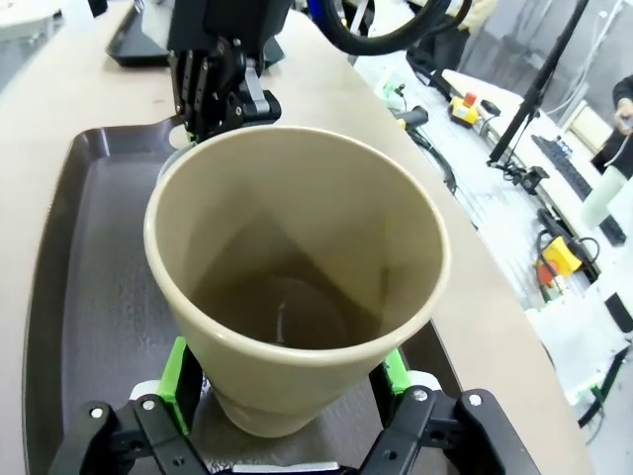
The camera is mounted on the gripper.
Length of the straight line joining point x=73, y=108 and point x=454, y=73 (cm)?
122 cm or so.

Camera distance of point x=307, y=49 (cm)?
65 cm from the camera.

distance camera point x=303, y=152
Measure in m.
Maybe 0.12 m.

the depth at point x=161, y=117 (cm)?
It's about 39 cm away.

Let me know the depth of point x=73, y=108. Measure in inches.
Roughly 14 in.

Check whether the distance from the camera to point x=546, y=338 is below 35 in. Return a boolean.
True

